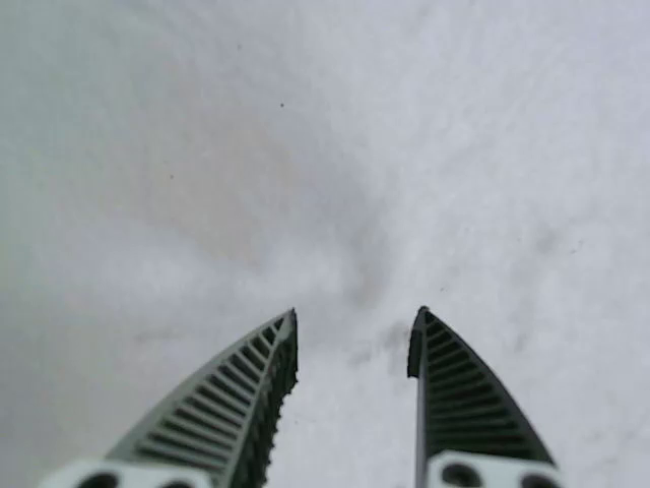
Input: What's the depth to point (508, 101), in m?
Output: about 0.126 m
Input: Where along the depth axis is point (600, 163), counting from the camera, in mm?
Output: about 130 mm
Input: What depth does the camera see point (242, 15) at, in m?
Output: about 0.121 m
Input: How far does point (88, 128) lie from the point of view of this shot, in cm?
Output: about 12.6 cm
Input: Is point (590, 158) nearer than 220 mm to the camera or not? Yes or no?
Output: yes
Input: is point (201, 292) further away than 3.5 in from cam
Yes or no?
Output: yes
